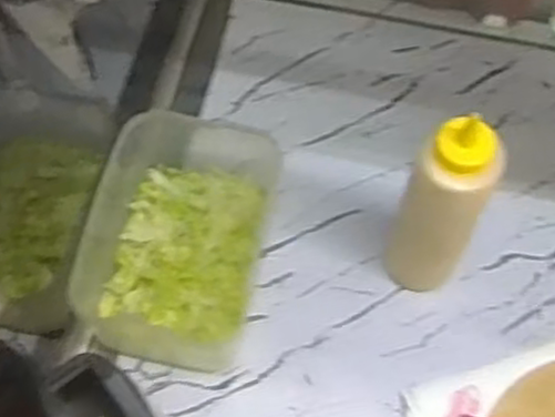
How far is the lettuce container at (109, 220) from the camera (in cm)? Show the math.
Opposite edges: (201, 118), (144, 360)
Physical size ~ 20.9 cm
Apparent size = sqrt((201 - 144)**2 + (360 - 118)**2) = 249 px
Focal length ~ 820 px
Distance = focal length * physical size / apparent size = 820 * 20.9 / 249 = 68.8 cm
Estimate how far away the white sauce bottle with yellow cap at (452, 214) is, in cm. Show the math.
Opposite edges: (482, 117), (400, 285)
Physical size ~ 14.2 cm
Apparent size = sqrt((482 - 400)**2 + (285 - 117)**2) = 187 px
Distance = focal length * physical size / apparent size = 820 * 14.2 / 187 = 62.3 cm
